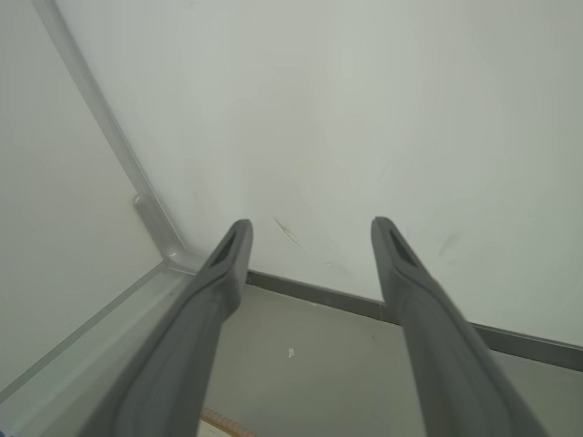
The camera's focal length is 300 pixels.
Is it the point at (184, 261) or the point at (367, 96) that's closer to the camera?
Answer:
the point at (367, 96)
How far does the point at (529, 144) lie from the point of view of this shot? No need to be exact. Write numbers in words.
Answer:
twenty-seven centimetres
Tell me the distance from the viewpoint to the point at (445, 246). No need to be exact. Write numbers in words.
Answer:
thirty-eight centimetres
